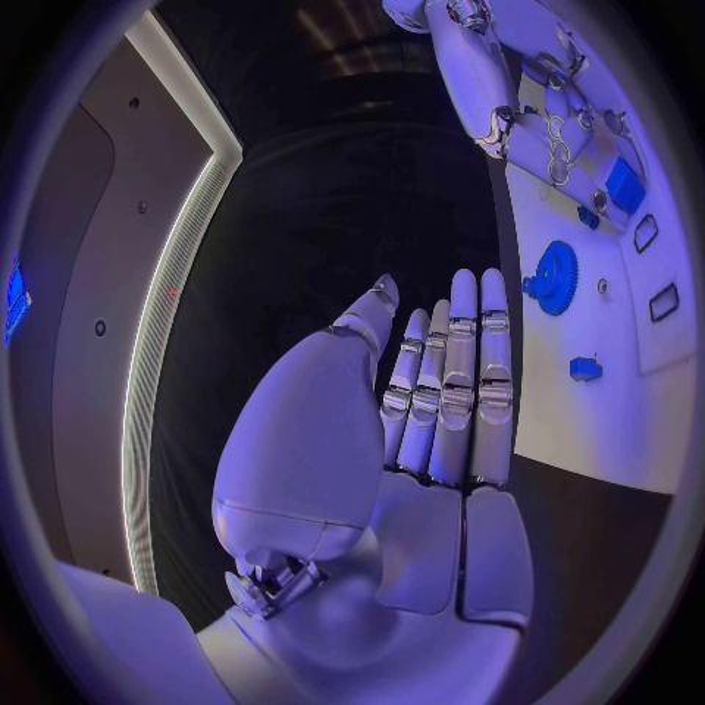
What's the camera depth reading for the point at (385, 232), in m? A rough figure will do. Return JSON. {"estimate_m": 0.63}
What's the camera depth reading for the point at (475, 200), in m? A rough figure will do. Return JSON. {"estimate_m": 0.57}
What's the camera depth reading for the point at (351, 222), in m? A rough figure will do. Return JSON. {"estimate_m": 0.67}
